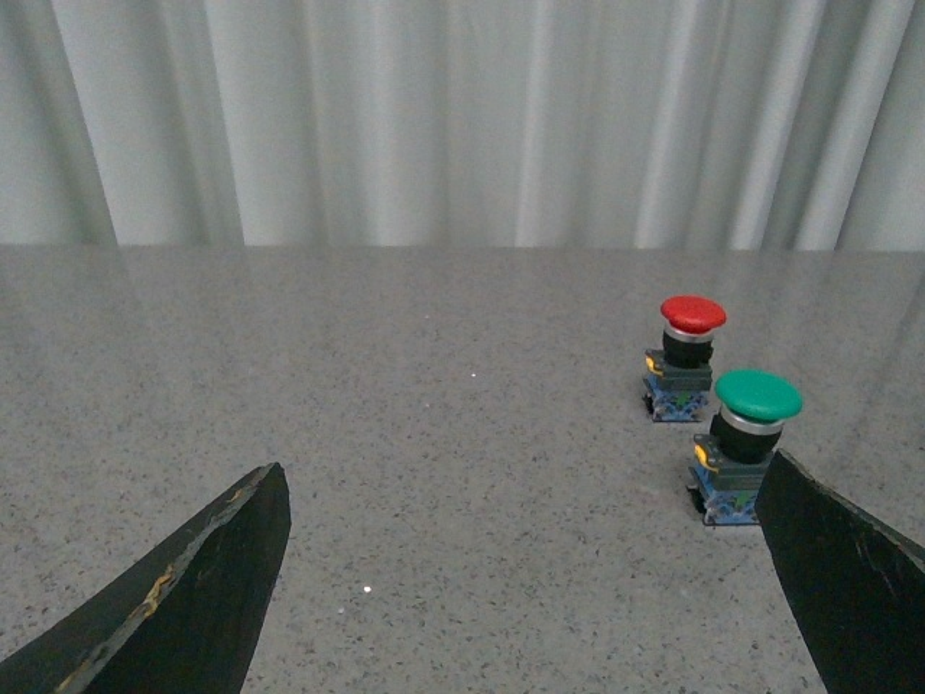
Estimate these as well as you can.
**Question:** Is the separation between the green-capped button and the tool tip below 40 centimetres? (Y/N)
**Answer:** Y

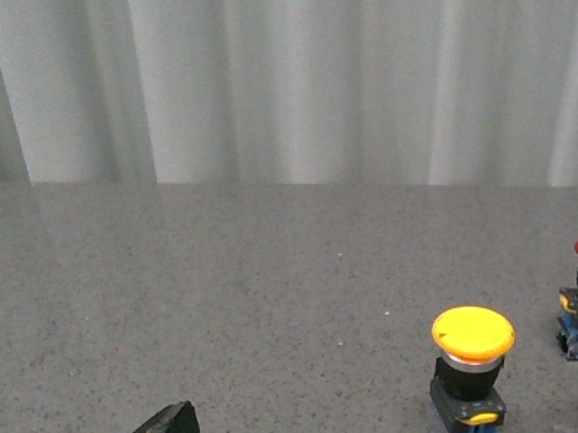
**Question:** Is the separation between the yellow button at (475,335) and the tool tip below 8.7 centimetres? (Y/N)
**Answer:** N

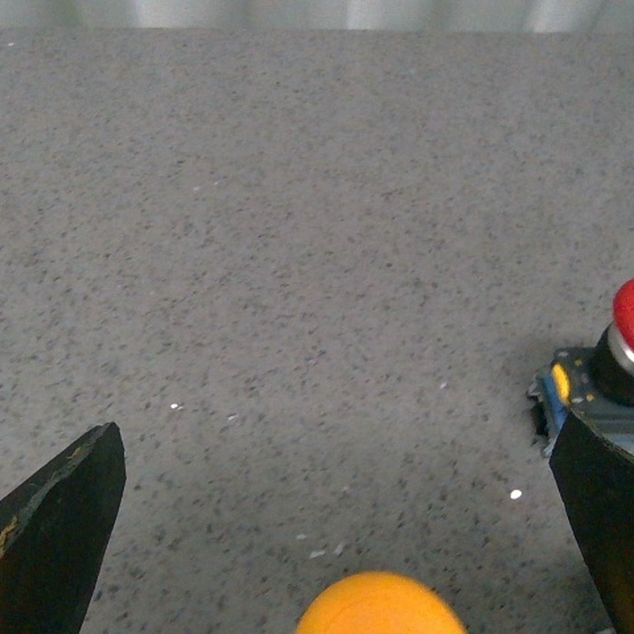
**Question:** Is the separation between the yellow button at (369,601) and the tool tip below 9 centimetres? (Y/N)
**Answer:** Y

